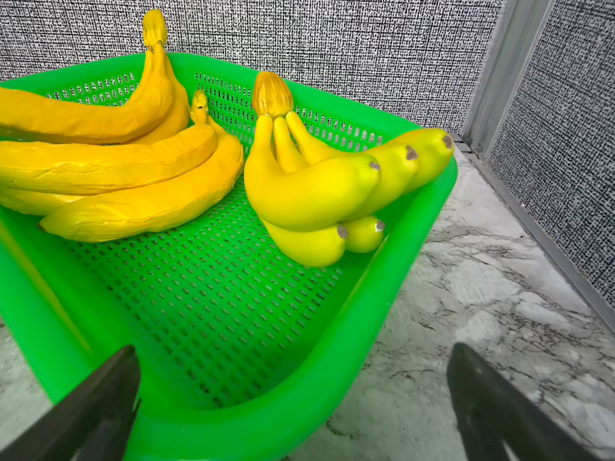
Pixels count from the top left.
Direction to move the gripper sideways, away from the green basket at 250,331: right.
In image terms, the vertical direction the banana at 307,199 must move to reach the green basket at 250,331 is down.
